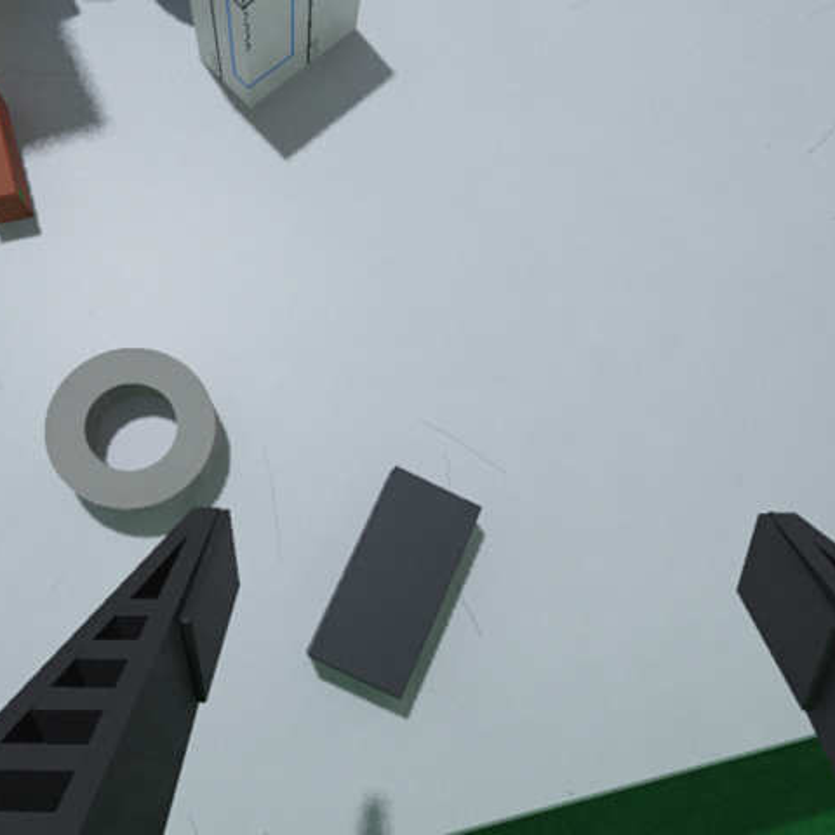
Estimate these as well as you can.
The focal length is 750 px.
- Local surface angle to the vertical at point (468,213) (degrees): 90
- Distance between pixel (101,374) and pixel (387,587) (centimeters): 12.8
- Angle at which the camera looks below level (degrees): 74
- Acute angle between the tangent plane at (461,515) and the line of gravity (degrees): 90
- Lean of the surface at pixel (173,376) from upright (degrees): 90
